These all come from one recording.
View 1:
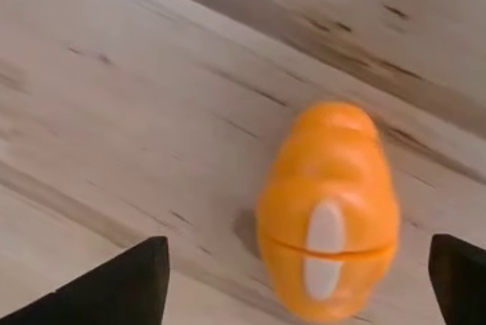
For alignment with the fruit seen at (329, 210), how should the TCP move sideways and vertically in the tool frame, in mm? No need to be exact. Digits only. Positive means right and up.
(7, 6)
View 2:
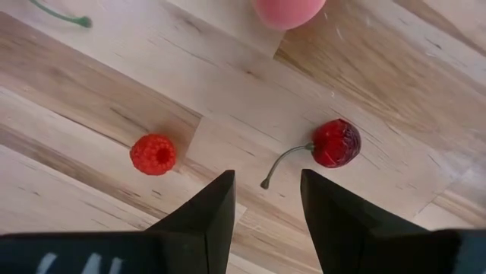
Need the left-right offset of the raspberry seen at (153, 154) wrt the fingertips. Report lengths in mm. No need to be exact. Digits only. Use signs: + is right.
-60
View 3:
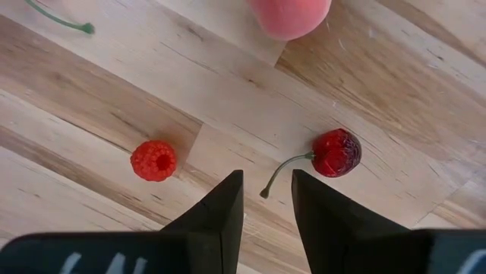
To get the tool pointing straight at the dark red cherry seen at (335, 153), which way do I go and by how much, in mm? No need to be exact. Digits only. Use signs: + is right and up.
(33, 5)
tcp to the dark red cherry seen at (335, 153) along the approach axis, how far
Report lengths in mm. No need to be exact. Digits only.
16
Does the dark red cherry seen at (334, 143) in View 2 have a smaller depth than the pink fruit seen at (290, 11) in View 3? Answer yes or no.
no
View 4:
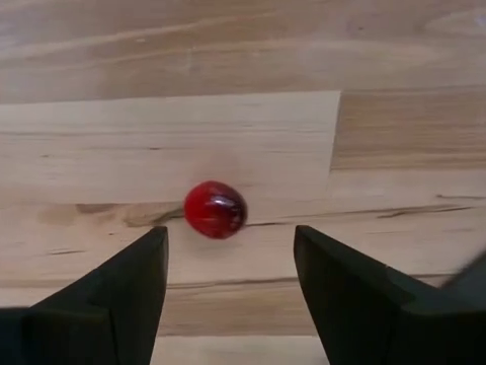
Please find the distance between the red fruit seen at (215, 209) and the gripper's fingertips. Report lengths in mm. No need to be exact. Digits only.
16
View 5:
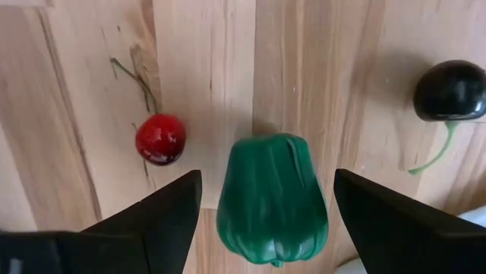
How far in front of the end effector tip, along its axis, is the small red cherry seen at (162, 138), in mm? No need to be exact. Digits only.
5
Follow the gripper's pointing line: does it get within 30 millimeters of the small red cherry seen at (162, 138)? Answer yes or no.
no
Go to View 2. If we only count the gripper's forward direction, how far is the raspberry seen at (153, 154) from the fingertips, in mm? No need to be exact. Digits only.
22
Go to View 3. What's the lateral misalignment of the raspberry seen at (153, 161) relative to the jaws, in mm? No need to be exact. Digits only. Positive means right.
-60
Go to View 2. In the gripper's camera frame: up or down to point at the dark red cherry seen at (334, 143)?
up
